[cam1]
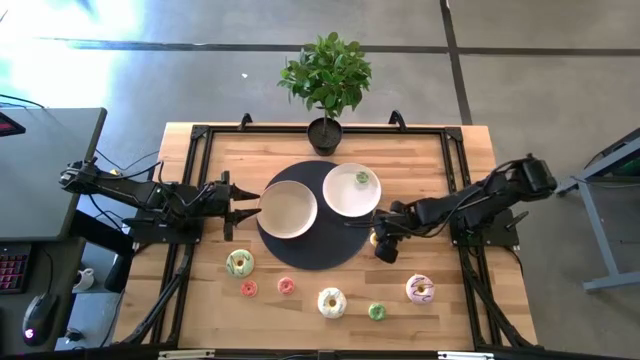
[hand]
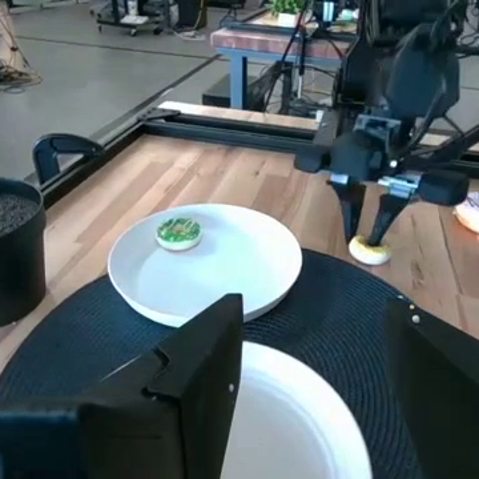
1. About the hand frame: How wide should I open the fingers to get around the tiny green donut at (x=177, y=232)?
50 millimeters
